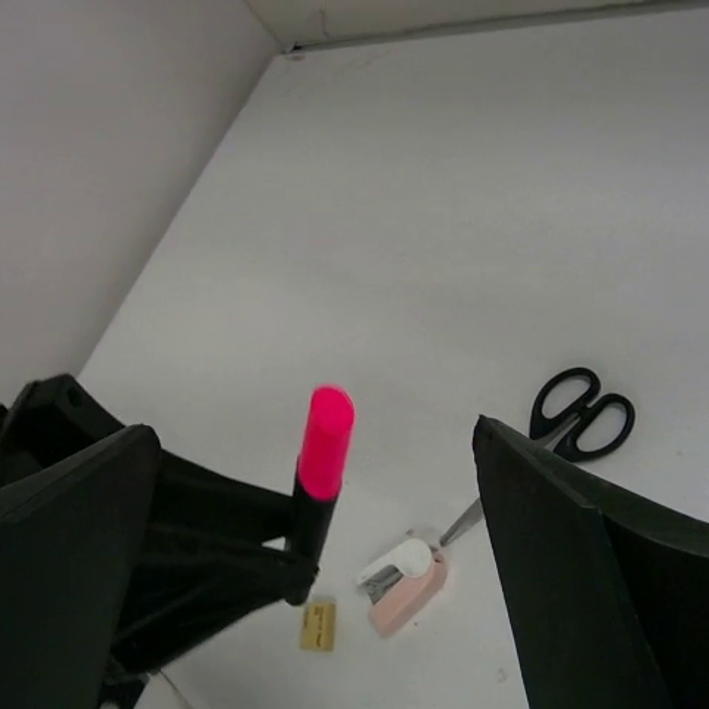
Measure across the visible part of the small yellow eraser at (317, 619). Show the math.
Real size: about 3.2 cm
Endpoints: (316, 650), (319, 602)
Size in pixels = sqrt((319 - 316)^2 + (650 - 602)^2) = 48 px
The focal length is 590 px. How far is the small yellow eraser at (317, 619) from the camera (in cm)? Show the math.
Distance = focal length * real size / size in pixels = 590 * 3.2 / 48 = 39.3 cm
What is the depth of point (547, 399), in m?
0.406
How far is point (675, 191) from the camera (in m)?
0.419
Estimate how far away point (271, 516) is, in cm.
24.7
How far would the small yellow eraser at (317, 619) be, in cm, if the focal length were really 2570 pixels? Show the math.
Distance = focal length * real size / size in pixels = 2570 * 3.2 / 48 = 171.3 cm
